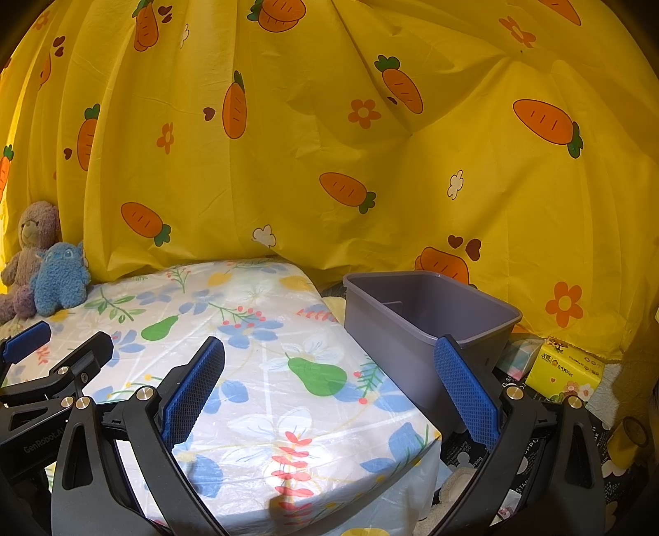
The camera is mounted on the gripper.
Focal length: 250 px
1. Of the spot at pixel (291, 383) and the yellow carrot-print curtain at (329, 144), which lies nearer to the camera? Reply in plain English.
I'd say the spot at pixel (291, 383).
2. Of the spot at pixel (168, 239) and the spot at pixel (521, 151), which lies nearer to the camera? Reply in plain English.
I'd say the spot at pixel (521, 151).
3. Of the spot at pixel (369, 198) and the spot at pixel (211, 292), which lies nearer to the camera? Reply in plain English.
I'd say the spot at pixel (211, 292).
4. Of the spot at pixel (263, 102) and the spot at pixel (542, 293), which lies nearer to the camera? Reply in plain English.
I'd say the spot at pixel (542, 293).
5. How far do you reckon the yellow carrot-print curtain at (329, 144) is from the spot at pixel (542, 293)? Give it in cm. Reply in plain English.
About 61.5 cm.
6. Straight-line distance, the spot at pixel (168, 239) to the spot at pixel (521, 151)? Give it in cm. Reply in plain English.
Around 85.9 cm, point to point.
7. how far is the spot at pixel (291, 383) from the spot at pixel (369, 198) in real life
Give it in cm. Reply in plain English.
I get 55.1 cm.
